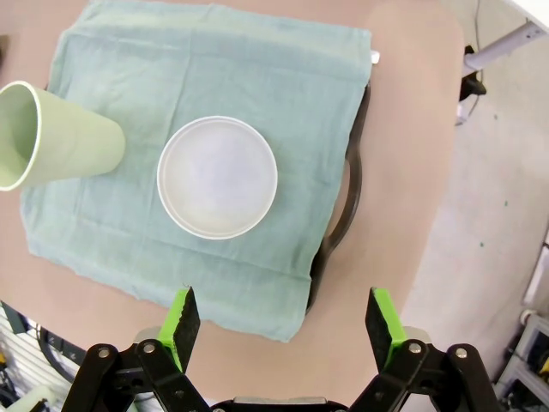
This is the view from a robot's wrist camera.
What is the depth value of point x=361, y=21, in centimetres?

I'd say 31.2 centimetres.

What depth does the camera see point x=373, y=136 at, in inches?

12.9 inches from the camera.

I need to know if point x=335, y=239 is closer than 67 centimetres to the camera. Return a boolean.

True

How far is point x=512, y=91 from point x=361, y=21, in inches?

That's roughly 55.9 inches.

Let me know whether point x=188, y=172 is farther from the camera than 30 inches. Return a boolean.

False

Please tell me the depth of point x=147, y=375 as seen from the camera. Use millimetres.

Close to 82 millimetres.

